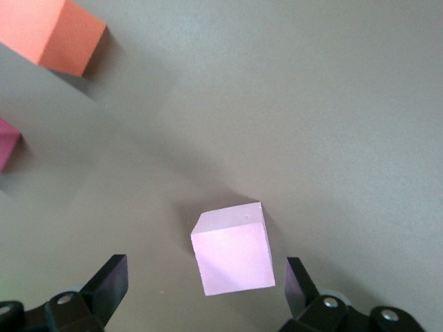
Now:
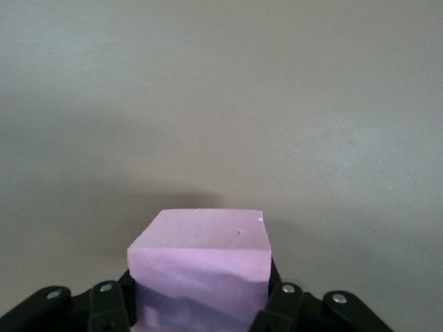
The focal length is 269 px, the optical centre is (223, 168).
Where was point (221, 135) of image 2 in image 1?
[416, 211]
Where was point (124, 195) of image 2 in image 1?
[322, 231]
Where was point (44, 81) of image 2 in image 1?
[296, 130]
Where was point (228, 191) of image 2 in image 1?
[403, 253]
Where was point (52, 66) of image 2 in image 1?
[307, 121]
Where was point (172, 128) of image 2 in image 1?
[379, 194]
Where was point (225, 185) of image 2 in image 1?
[403, 248]
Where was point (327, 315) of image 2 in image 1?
on the gripper
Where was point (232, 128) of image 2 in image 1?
[427, 209]
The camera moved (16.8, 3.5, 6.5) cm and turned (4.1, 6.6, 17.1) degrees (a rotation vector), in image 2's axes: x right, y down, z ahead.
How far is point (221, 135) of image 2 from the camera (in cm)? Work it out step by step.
Same point in image 1: (416, 211)
Lens distortion: small
Without the rotation = (416, 211) rotated by (-4.1, -6.6, -17.1) degrees = (380, 176)
Shift in x = 380 − 221 = 159 px
Pixels from centre = 380 − 223 = 157 px
Depth = (focal length × move right − pixels from centre × move ahead) / shift = (269 × 16.8 − 157 × 6.5) / 159 = (4519.2 − 1020.5) / 159 = 3498.7 / 159 = 22.0 cm
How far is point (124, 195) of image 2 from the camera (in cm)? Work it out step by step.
Same point in image 1: (322, 231)
Lens distortion: small
Without the rotation = (322, 231) rotated by (-4.1, -6.6, -17.1) degrees = (306, 222)
Shift in x = 306 − 124 = 182 px
Pixels from centre = 306 − 223 = 83 px
Depth = (focal length × move right − pixels from centre × move ahead) / shift = (269 × 16.8 − 83 × 6.5) / 182 = (4519.2 − 539.5) / 182 = 3979.7 / 182 = 21.9 cm
